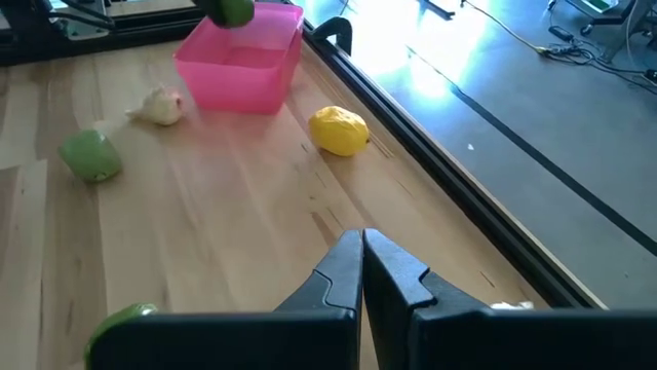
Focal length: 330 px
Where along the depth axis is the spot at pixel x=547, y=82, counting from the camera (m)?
I'd estimate 2.218 m.

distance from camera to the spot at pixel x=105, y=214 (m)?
Close to 0.307 m.

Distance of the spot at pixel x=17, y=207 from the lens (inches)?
12.0 in.

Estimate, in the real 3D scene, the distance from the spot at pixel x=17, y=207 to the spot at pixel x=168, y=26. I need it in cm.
About 35.1 cm, straight-line.

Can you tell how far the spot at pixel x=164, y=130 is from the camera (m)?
It's about 0.389 m away.

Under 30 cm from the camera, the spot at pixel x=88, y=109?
No.

